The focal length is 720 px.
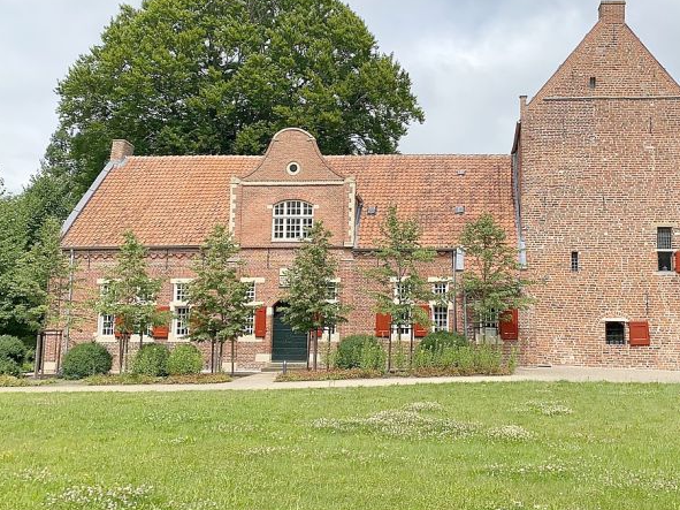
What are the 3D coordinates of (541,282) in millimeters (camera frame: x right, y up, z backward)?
(6853, -943, -23984)

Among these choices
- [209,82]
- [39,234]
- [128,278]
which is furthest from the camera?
[209,82]

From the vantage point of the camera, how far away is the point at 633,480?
24.1 feet

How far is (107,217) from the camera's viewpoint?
90.3ft

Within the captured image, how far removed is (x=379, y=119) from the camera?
120ft

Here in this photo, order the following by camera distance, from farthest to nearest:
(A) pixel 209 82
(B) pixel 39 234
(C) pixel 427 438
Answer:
(A) pixel 209 82
(B) pixel 39 234
(C) pixel 427 438

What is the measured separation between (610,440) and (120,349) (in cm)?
1768

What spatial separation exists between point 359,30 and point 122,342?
65.9 ft

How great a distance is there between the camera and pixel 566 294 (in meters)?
23.8

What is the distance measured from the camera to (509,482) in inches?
295

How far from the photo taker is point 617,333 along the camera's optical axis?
23.7 meters

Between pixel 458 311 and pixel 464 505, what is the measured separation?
17.8m

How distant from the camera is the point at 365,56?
118 feet

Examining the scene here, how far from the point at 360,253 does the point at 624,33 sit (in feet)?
39.6

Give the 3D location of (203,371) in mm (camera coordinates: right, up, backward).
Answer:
(-4307, -3684, -23628)

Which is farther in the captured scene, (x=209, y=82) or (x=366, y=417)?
(x=209, y=82)

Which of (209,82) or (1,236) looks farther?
(209,82)

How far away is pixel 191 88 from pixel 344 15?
8258mm

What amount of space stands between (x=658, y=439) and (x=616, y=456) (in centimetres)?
159

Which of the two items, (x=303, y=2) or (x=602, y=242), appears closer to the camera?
(x=602, y=242)

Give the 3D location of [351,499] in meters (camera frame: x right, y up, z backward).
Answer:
(0.12, -2.33, -7.01)

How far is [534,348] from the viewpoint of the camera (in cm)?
2379

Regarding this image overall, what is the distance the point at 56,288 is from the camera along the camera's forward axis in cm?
2436
